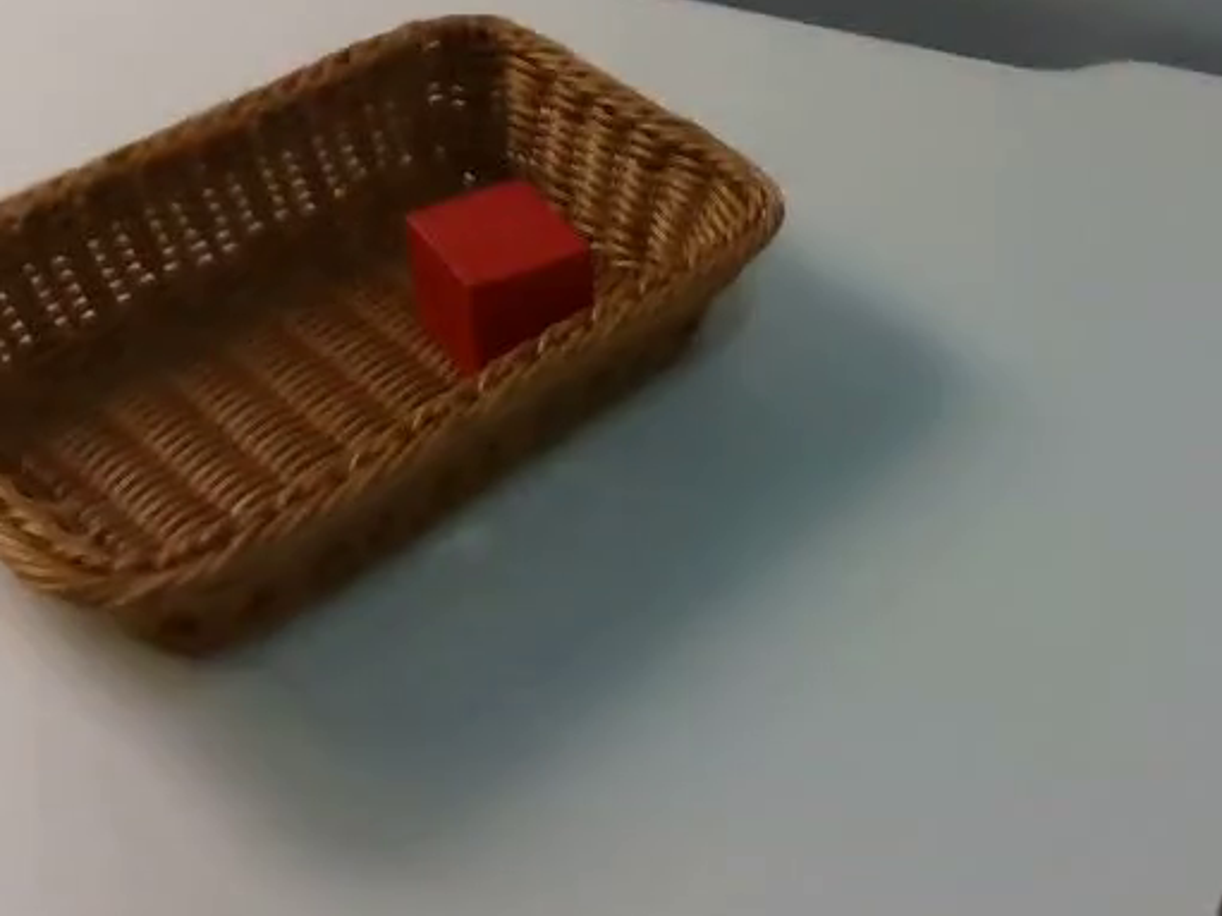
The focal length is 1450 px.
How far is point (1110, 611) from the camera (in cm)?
49.3
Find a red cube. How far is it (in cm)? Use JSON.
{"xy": [496, 269], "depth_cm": 50.9}
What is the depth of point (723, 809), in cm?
43.2
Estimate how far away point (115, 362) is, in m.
0.544
